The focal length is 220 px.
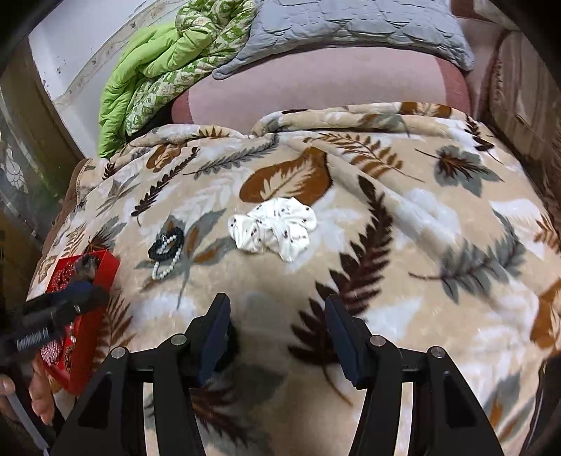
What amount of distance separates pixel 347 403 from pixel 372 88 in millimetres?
516

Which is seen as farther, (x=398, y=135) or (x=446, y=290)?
(x=398, y=135)

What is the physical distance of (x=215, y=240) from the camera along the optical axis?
0.257 metres

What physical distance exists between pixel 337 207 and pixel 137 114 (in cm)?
63.1

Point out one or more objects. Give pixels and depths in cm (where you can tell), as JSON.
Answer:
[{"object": "pink bolster", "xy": [315, 81], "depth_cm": 35.8}, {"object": "white scrunchie", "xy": [276, 228], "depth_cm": 20.8}, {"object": "pearl bracelet", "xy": [166, 247]}, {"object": "grey quilted pillow", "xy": [350, 21]}, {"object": "black tie", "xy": [230, 345]}, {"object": "green quilt", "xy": [151, 70]}]

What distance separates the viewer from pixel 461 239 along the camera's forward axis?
144 mm

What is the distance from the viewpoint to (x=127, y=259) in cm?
28.3

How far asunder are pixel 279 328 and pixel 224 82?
1.690ft

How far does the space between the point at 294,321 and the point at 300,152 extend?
9.84 inches

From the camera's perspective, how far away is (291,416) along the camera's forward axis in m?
0.121

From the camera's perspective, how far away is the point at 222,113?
43.8cm

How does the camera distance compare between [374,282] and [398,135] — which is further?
[398,135]

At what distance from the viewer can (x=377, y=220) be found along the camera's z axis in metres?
0.216

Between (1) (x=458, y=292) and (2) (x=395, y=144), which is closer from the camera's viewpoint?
(1) (x=458, y=292)

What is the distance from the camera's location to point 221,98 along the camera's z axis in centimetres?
41.6

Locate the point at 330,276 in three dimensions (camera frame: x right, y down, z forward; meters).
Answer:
(0.051, 0.033, 0.197)

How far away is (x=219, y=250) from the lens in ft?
0.802

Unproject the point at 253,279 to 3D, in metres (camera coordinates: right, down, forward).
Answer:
(-0.023, 0.037, 0.209)
